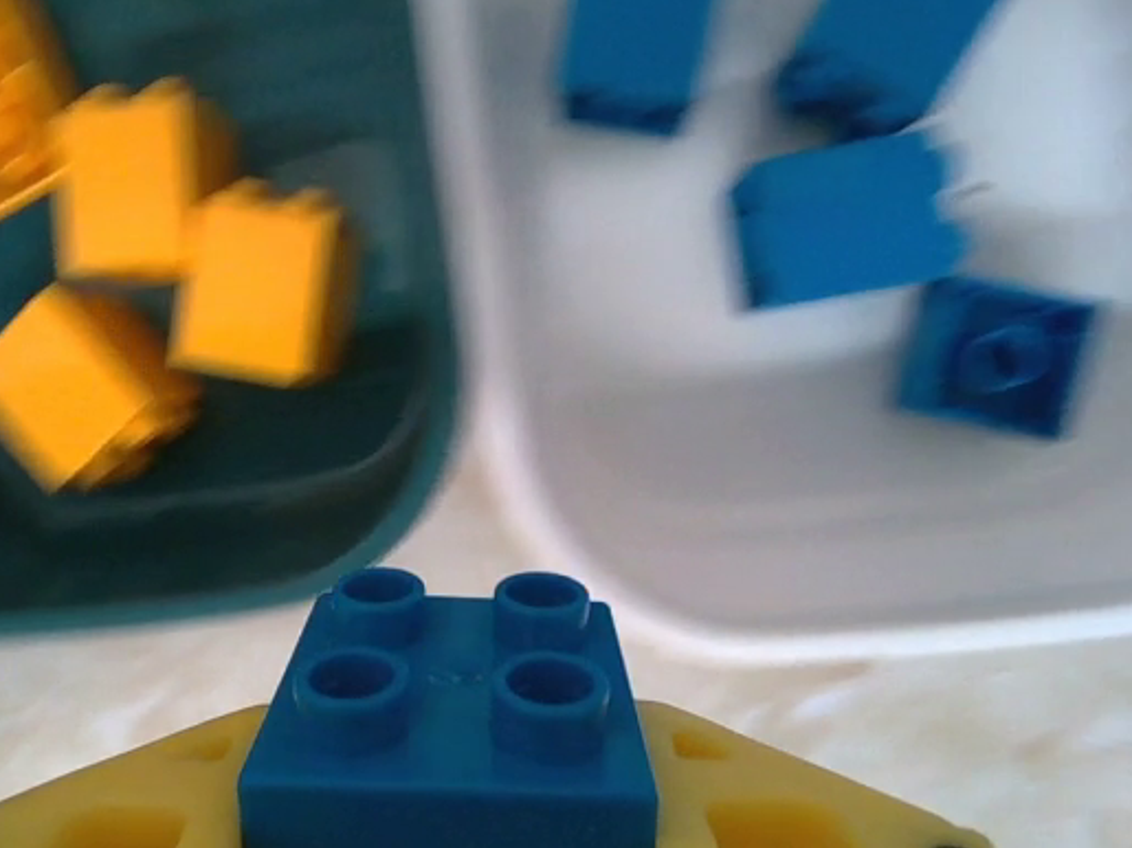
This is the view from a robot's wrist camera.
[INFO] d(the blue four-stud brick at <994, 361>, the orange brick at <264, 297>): 16 cm.
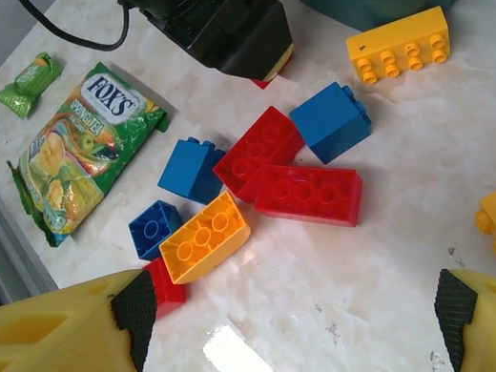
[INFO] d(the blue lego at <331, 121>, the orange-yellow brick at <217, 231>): 10 cm.
